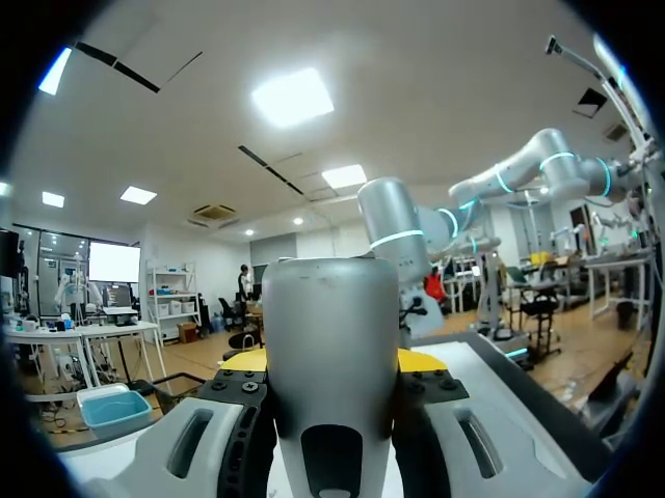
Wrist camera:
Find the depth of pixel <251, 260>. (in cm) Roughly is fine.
581 cm
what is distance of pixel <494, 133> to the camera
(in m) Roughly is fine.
2.02 m
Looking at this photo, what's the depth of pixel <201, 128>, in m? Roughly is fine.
1.65 m
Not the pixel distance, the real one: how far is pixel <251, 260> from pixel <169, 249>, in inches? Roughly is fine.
94 in
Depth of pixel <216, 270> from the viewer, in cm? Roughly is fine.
504 cm
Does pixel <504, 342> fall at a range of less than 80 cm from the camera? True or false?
false
